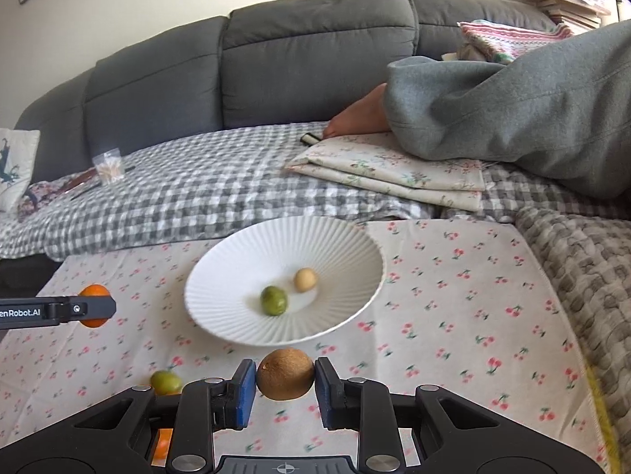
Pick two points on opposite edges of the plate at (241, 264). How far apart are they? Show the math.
Physical size ≈ 21.6 cm
Opposite edges: (187, 310), (381, 253)
Size in the image = √((381 − 187)² + (310 − 253)²) = 202 px
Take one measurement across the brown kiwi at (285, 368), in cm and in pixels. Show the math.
Physical size ≈ 2.2 cm
Opposite edges: (285, 349), (285, 400)
Size in the image = 400 − 349 = 51 px
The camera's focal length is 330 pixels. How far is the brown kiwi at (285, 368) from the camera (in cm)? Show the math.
Depth = focal length × physical size / size in the image = 330 × 2.2 / 51 = 14.2 cm
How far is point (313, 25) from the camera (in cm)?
73.2
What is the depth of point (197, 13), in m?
0.914
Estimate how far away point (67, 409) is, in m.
0.302
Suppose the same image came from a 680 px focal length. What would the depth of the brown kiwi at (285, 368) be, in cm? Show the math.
Depth = focal length × physical size / size in the image = 680 × 2.2 / 51 = 29.3 cm
